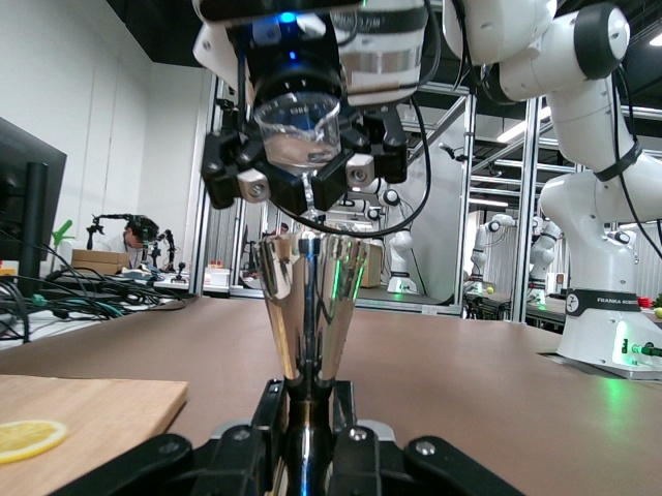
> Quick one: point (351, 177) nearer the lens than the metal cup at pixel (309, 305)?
No
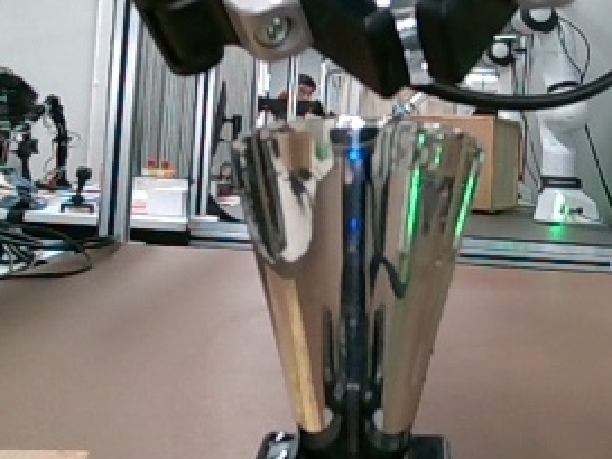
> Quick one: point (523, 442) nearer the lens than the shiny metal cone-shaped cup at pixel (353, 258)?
No
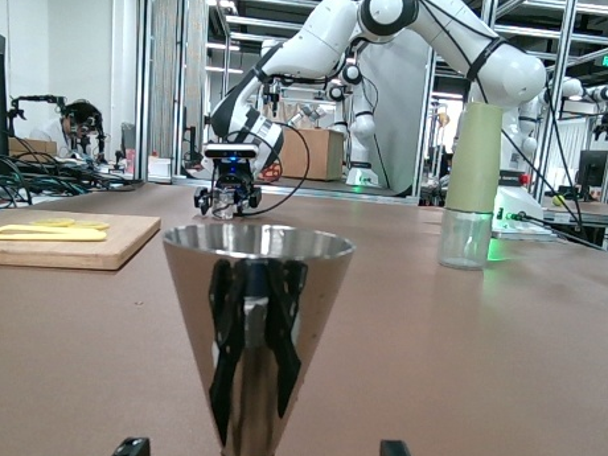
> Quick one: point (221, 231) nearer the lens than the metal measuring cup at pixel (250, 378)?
No
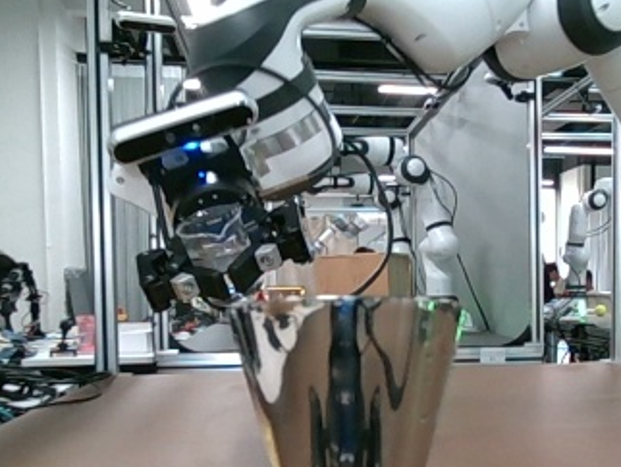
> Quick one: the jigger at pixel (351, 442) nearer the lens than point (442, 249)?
Yes
